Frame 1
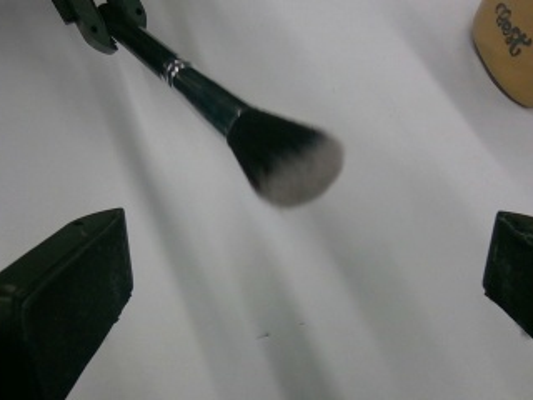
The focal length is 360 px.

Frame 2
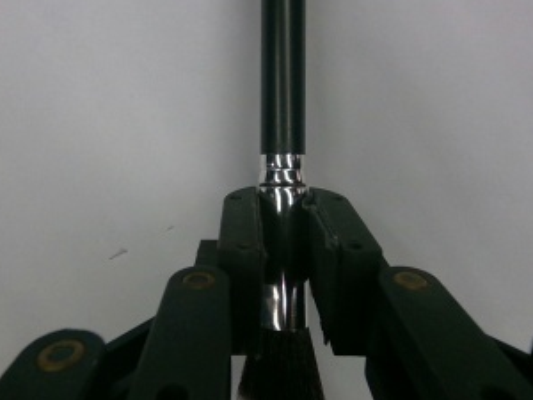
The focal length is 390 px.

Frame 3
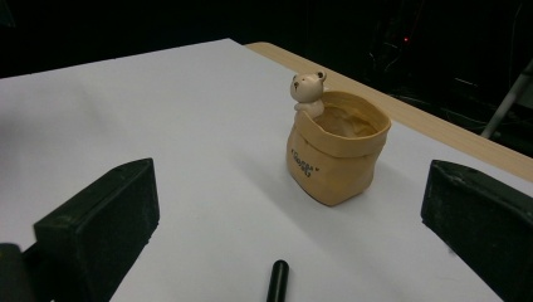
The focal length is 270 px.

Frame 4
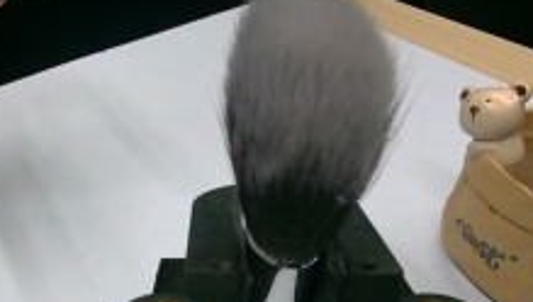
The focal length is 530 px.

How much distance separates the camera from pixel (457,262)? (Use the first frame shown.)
183 mm
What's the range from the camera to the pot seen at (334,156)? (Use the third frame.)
210 mm
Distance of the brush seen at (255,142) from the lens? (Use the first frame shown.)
109 mm
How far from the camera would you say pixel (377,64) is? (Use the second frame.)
126 mm
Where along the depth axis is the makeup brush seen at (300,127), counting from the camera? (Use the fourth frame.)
48 mm
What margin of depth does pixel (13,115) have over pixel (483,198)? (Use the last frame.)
221 mm
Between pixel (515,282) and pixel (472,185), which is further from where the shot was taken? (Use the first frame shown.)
pixel (472,185)
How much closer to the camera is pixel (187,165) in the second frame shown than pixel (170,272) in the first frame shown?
63 mm
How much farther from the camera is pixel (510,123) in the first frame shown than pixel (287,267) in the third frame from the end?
124 mm
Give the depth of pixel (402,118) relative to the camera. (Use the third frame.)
409 mm
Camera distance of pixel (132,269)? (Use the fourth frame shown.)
311 mm
